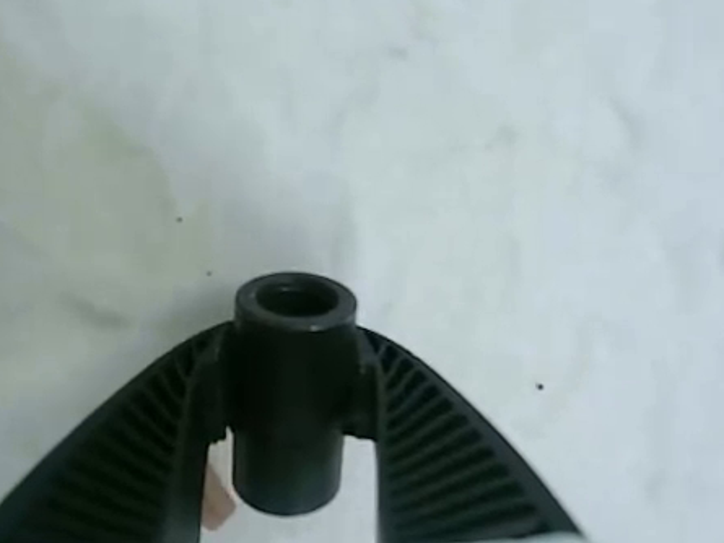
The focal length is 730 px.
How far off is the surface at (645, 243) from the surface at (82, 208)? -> 105 millimetres
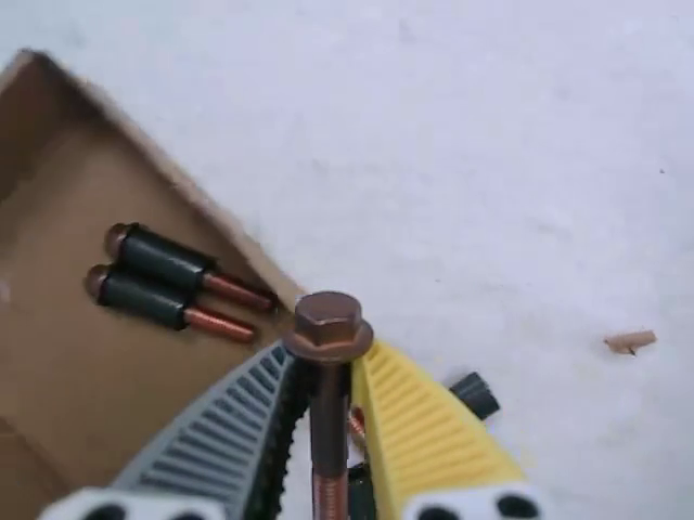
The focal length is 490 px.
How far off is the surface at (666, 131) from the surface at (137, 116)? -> 232 millimetres
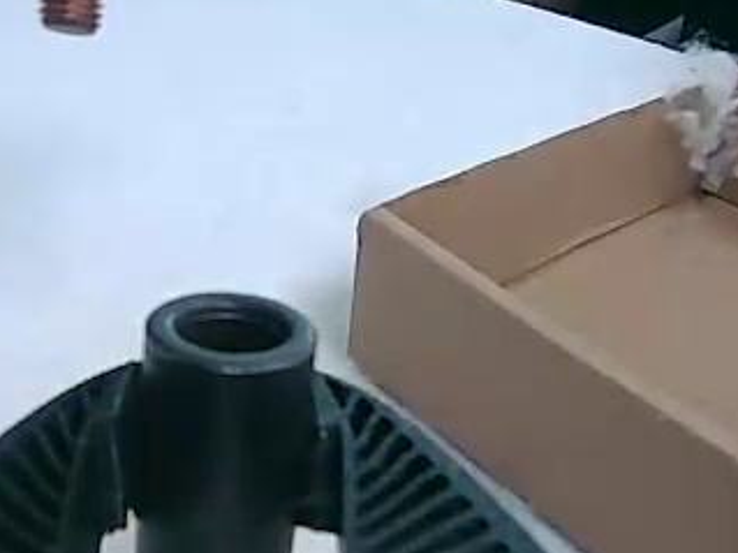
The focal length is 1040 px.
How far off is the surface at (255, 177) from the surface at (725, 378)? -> 150 millimetres
